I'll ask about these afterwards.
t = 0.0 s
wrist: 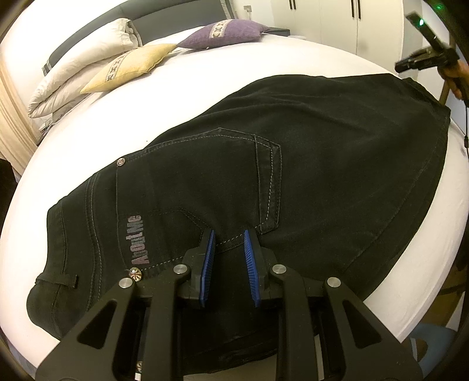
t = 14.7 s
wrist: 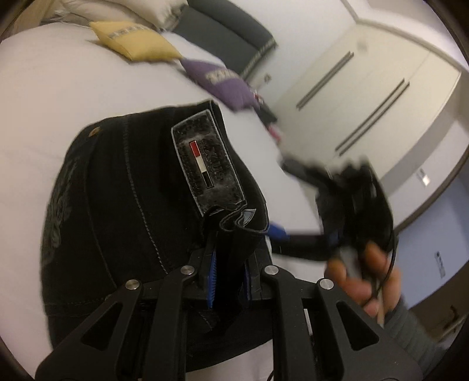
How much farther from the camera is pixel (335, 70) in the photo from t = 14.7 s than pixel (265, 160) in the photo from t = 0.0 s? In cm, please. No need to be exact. 172 centimeters.
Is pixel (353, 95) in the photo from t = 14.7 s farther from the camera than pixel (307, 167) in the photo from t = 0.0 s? Yep.
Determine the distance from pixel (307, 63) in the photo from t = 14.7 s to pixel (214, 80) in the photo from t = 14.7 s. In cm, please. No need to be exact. 230 centimeters.
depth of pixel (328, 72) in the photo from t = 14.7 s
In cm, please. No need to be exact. 193 centimeters.
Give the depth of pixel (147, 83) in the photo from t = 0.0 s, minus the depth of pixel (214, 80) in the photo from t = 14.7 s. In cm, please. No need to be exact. -35 centimeters.
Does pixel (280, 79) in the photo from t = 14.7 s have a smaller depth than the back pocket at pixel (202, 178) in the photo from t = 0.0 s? Nope.
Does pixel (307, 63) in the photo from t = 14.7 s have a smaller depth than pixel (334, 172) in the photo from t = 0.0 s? Nope.
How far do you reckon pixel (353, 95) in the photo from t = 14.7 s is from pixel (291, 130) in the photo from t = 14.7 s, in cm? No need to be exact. 106 centimeters.
